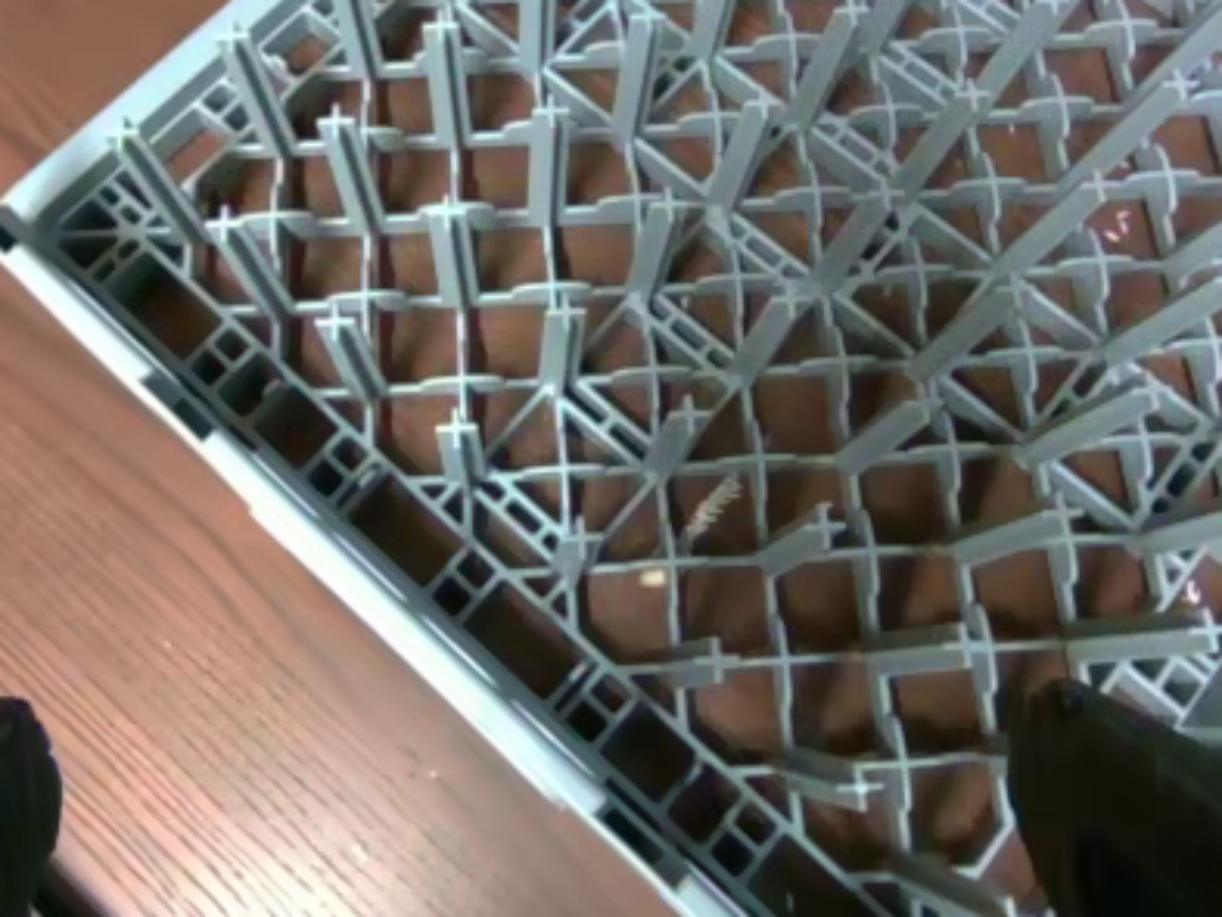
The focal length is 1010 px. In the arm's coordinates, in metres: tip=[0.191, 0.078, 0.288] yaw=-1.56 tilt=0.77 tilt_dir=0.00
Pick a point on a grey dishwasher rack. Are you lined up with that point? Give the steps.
Grey dishwasher rack: at (763, 296)
Where the gripper would land, going straight down: (500, 725)
Offset right in the image ≈ 0.108 m
Offset up in the image ≈ 0.172 m
Image right, in the arm's axes = (cos(yaw), sin(yaw)) = (cos(-1.56), sin(-1.56)) = (0.011, -1.000)
Image up, in the arm's axes = (-sin(yaw), cos(yaw)) = (1.000, 0.011)
Move = offset right · image right + offset up · image up = 0.108 · (0.011, -1.000) + 0.172 · (1.000, 0.011) = (0.173, -0.106) m
New position = tip + move = (0.191, 0.078) + (0.173, -0.106) = (0.364, -0.028) m
Distance to move = √(0.173² + (-0.106)²) = 0.203 m
Lined up (within 0.02 m)? 0.203 ≥ 0.02, so no
